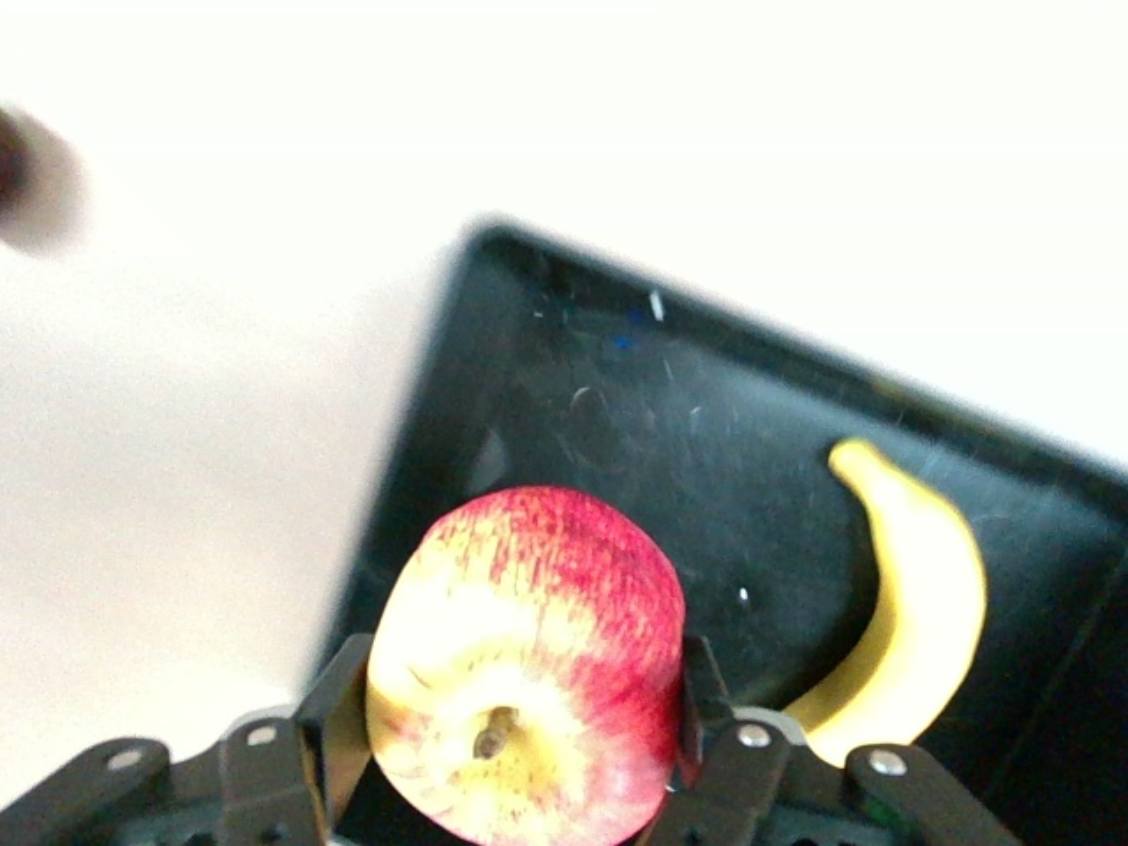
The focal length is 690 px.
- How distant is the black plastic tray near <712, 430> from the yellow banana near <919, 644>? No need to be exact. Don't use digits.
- thirteen centimetres
